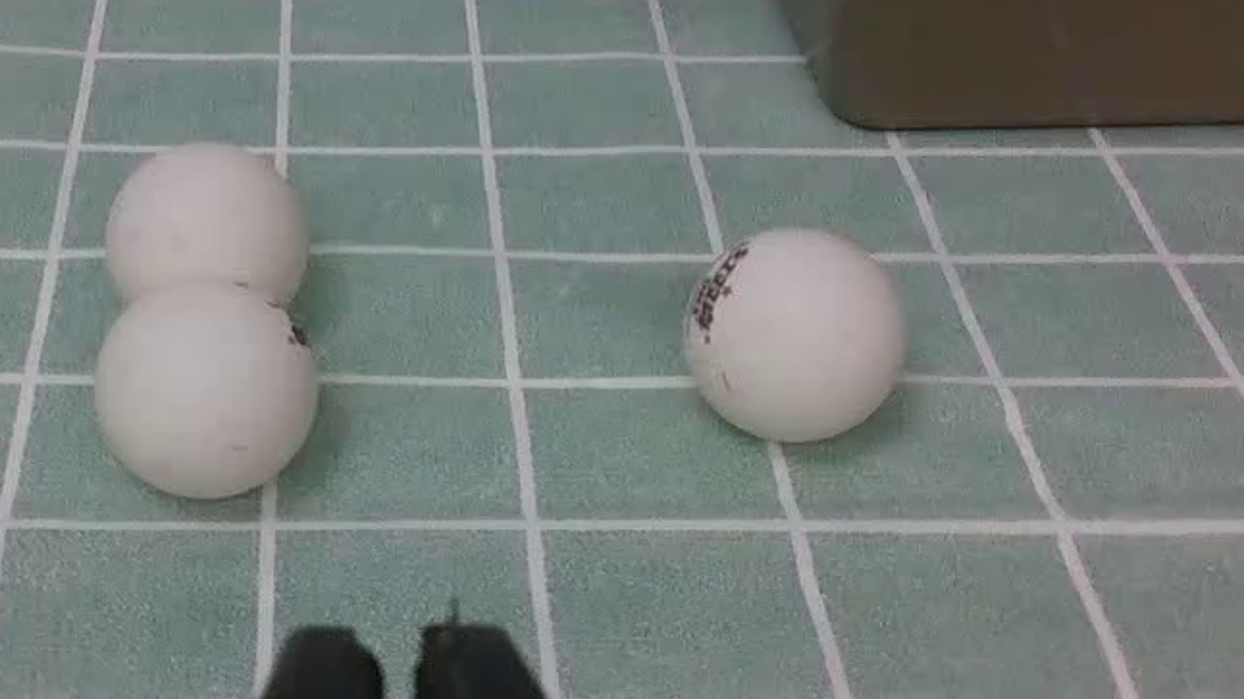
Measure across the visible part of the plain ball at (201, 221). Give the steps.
Real size: about 3.8 cm
Endpoints: (108, 221), (305, 223)
Apparent size = sqrt((305 - 108)^2 + (223 - 221)^2) = 197 px
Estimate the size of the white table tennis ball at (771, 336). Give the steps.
Real size: about 3.9 cm
Endpoints: (684, 336), (904, 336)
Apparent size = 904 - 684 = 220 px
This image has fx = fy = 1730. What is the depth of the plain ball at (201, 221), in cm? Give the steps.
Depth = focal length * real size / apparent size = 1730 * 3.8 / 197 = 33.4 cm
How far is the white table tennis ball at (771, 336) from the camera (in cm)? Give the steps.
Depth = focal length * real size / apparent size = 1730 * 3.9 / 220 = 30.7 cm
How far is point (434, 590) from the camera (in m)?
0.30
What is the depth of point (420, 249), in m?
0.37
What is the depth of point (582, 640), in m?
0.29
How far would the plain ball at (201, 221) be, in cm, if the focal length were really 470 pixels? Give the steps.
Depth = focal length * real size / apparent size = 470 * 3.8 / 197 = 9.1 cm
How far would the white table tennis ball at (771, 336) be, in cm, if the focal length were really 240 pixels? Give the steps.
Depth = focal length * real size / apparent size = 240 * 3.9 / 220 = 4.3 cm
